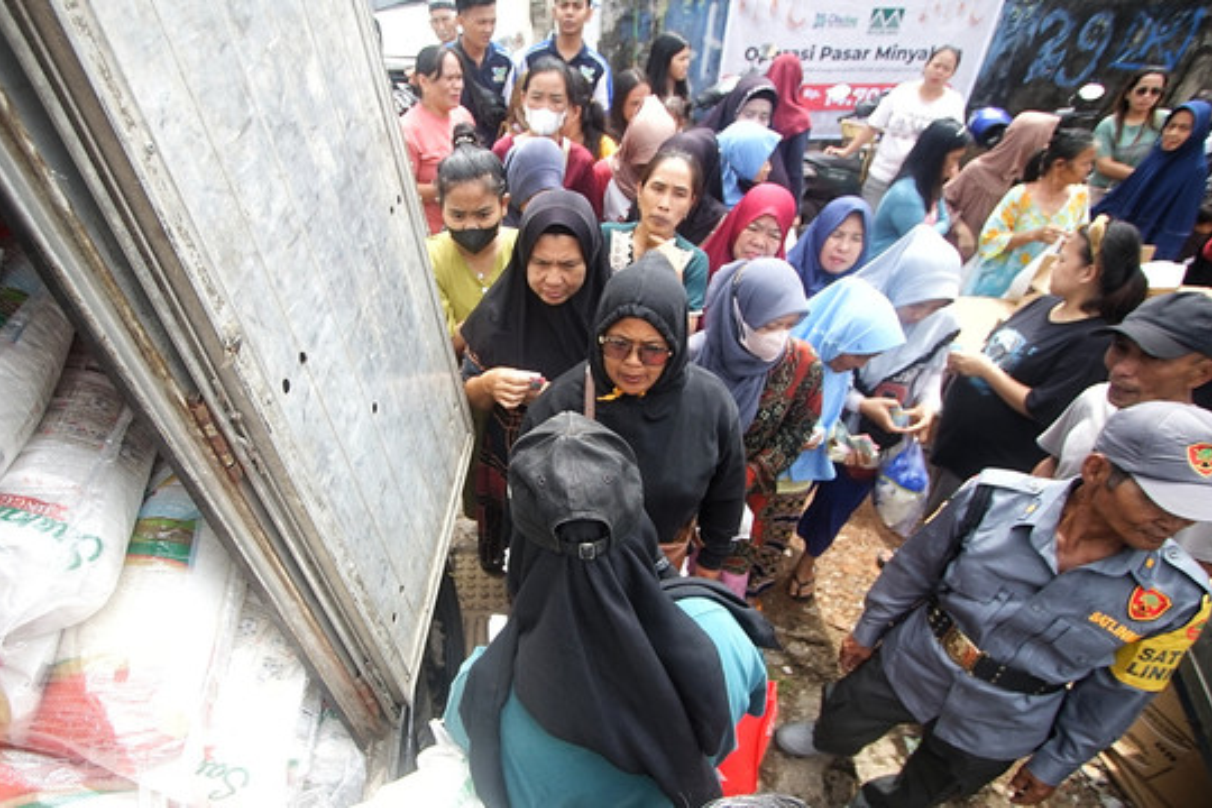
the uniform shirt at <1033, 627> measured width:
0.6 m.
the elderly man at <1157, 375> z-depth:
1.7 m.
distance between the uniform shirt at <1033, 627> and the elderly man at <1157, 375>:
0.7 m.
